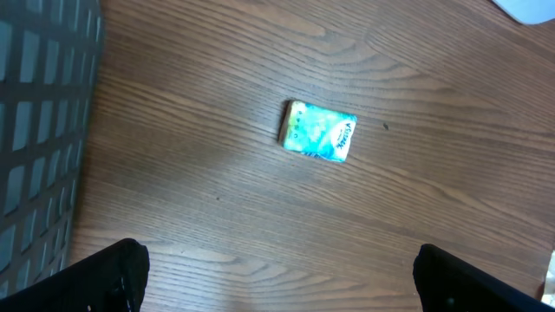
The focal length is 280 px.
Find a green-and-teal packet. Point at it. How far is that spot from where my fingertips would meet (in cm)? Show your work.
Where the fingertips would meet: at (276, 256), depth ≈ 9.5 cm
Green-and-teal packet: at (316, 128), depth ≈ 29.8 cm
Ahead = object depth - fingertip depth = 29.8 - 9.5 = 20.3 cm
Right of the fingertips ≈ 4.1 cm
Down from the fingertips ≈ -6.4 cm
Distance = √(ahead² + right² + down²) = √(20.3² + 4.1² + (-6.4)²) = 21.7 cm
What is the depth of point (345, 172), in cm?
34.7
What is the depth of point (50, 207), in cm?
21.6
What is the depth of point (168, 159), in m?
0.305
